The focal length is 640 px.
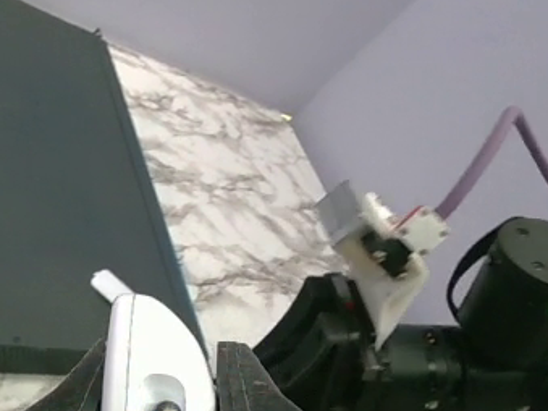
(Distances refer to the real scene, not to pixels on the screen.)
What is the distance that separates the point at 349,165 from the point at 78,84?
1.858ft

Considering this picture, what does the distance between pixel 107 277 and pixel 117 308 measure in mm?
439

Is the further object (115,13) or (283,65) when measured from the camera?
(283,65)

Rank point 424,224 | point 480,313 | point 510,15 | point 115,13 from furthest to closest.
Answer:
point 510,15 → point 115,13 → point 480,313 → point 424,224

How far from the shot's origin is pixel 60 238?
20.32 inches

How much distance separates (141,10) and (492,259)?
696mm

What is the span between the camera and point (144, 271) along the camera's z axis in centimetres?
56.9

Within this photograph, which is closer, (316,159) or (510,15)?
(510,15)

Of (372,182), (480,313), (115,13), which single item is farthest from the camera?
(372,182)

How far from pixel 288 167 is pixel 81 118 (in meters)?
0.471

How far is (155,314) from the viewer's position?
0.341ft

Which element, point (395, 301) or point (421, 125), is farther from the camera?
point (421, 125)

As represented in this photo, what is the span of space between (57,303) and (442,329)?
0.280 metres

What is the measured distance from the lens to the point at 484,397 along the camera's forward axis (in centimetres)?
36.6

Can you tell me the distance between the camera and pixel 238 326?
2.274ft

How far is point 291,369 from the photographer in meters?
0.345

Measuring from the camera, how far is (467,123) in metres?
1.014

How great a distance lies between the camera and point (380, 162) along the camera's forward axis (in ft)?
3.593

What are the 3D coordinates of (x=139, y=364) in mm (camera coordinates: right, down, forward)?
(-21, 25, 96)

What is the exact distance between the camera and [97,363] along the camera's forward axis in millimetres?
121

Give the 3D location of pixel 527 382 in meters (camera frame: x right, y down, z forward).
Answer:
(0.145, 0.102, 0.368)

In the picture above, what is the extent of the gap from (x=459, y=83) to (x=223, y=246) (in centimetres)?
49.2

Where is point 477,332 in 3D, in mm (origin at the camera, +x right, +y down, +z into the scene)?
(111, 70, 355)
